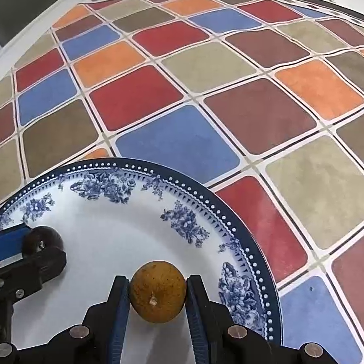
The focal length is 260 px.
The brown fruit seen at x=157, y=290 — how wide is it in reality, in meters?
0.025 meters

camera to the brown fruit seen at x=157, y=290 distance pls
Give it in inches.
4.1 inches

